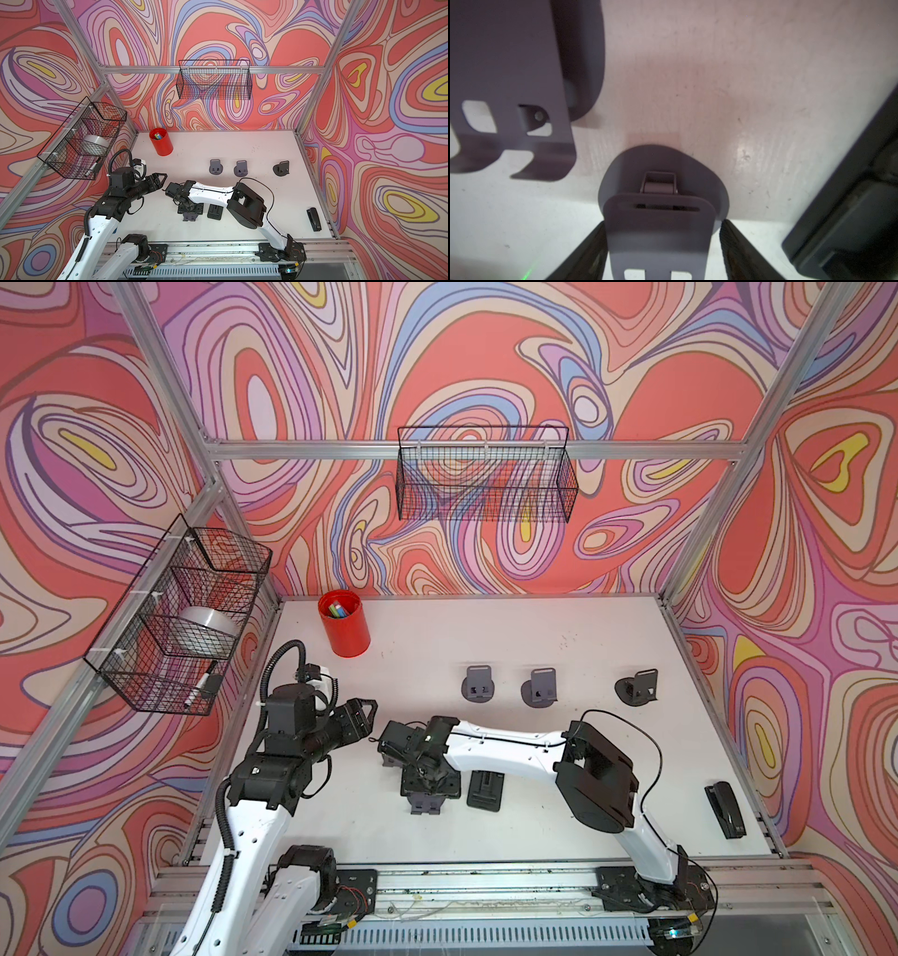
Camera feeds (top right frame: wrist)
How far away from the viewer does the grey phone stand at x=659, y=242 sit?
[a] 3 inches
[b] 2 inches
a
